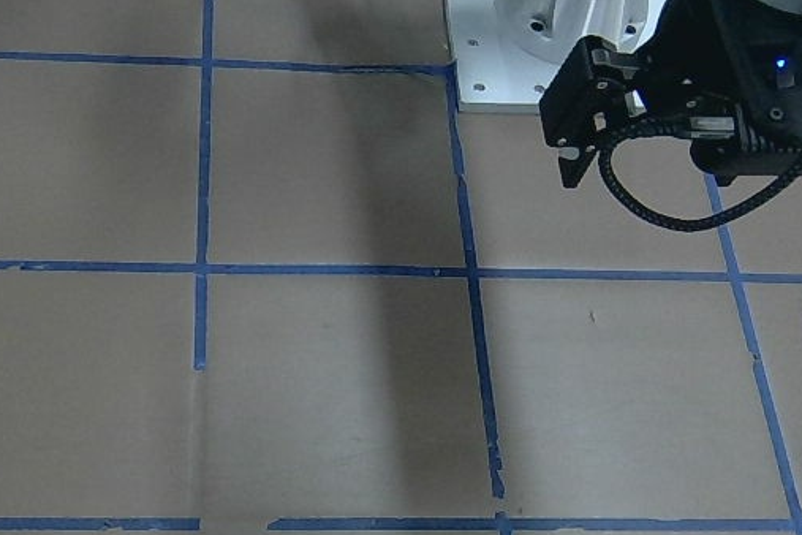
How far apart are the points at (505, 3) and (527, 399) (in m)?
0.431
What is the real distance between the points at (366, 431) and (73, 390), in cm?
24.3
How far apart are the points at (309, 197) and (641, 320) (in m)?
0.316
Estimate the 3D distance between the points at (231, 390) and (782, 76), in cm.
52.8
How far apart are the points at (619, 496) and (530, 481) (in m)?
0.072
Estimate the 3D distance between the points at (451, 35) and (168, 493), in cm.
56.1
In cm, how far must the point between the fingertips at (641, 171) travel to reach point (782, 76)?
16.5
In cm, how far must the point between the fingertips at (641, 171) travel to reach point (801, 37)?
17.3
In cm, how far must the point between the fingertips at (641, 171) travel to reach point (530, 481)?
31.7
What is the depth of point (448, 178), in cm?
103.5
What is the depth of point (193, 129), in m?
1.043
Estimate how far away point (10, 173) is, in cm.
101.5
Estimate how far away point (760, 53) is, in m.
0.478
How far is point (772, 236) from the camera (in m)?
1.024
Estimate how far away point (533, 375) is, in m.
0.937
